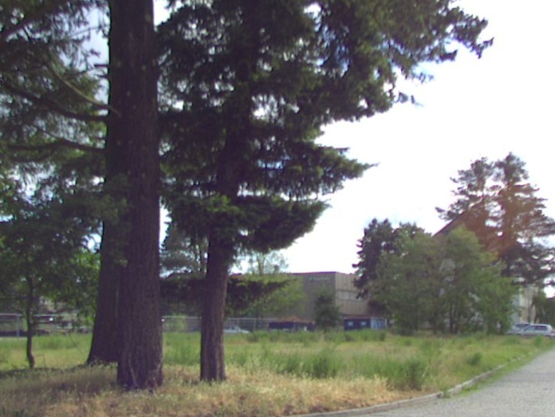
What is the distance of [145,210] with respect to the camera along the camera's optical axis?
42.6 ft

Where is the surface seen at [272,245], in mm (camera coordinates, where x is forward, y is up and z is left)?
(14241, -640, 114)

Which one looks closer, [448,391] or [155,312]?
[155,312]

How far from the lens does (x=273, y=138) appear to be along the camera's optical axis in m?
15.4

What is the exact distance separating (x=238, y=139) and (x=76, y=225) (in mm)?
4336

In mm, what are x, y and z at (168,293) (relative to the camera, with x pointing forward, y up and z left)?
(15256, -1592, 2132)

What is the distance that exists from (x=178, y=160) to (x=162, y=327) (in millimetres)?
4284

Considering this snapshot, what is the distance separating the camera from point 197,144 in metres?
14.9

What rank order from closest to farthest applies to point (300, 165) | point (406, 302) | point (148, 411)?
point (148, 411), point (300, 165), point (406, 302)

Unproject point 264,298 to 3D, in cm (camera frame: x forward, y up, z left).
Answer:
(1606, -177, 28)

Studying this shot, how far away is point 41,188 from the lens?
19273mm

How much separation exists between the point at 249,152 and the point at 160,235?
248 centimetres

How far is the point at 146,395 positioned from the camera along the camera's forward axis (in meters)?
12.5

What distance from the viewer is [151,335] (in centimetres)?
1307

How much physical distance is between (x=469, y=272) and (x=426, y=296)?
507cm

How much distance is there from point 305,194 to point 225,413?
4777 millimetres

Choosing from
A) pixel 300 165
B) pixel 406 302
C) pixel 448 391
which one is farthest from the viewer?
pixel 406 302

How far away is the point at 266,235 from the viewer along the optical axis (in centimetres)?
1413

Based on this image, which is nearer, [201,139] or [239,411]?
[239,411]

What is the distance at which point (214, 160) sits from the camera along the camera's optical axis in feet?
52.8

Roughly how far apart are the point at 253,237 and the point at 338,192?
1.97 m

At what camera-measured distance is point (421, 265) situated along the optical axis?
74.8 meters

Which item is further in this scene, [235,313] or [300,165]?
[235,313]
